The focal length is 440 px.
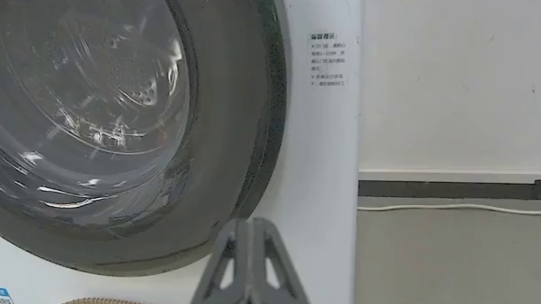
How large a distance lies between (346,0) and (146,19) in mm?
200

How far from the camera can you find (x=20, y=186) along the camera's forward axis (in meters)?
0.509

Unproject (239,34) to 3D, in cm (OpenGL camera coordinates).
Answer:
(-2.6, 9.3, -35.9)

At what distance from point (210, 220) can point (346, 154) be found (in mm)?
152

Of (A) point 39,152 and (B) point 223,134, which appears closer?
(B) point 223,134

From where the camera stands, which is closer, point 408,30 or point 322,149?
point 322,149

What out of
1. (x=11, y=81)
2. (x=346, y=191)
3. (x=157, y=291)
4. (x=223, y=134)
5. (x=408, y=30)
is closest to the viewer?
(x=223, y=134)

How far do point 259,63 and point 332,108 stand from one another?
0.296 feet

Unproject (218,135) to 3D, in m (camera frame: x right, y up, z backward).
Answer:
(-0.048, 0.015, -0.406)

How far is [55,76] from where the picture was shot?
1.650 ft

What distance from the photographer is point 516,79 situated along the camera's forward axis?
89.0cm

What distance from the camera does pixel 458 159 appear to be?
3.203ft

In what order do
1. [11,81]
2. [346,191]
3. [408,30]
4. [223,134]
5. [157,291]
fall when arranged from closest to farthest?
[223,134] < [346,191] < [11,81] < [157,291] < [408,30]

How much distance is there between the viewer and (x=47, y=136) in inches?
21.34

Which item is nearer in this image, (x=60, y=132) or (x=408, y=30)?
(x=60, y=132)

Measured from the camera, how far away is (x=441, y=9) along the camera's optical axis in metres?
0.866

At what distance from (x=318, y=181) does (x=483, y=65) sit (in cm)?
60.5

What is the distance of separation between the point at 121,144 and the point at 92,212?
89 millimetres

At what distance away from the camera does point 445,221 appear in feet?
3.142

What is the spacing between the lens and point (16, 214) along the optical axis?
50.7 cm

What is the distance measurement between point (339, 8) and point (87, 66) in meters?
0.287

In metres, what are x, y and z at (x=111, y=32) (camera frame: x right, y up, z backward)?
(-0.167, 0.126, -0.463)

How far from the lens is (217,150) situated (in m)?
0.411
